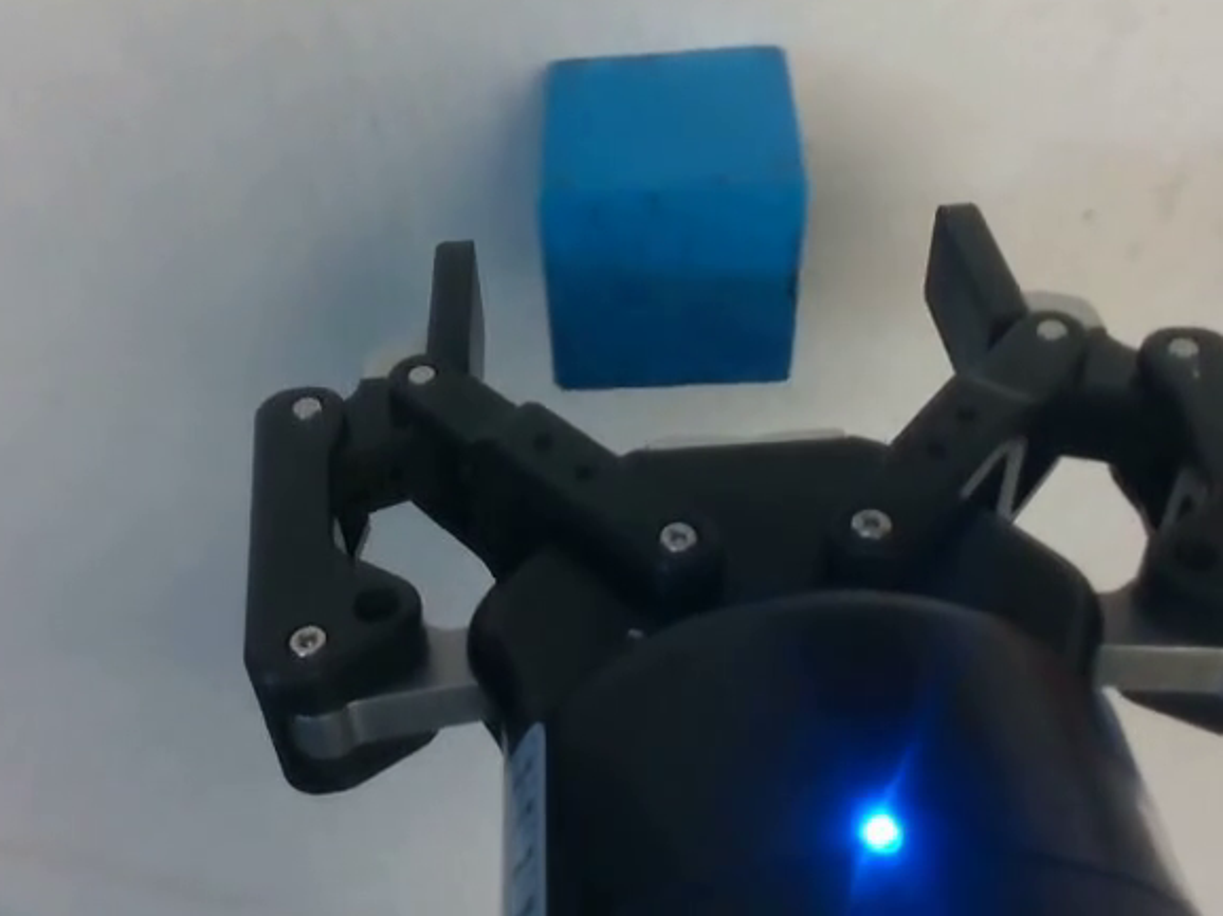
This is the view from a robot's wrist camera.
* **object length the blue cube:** 68 millimetres
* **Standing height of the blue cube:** 54 millimetres
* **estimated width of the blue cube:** 48 millimetres
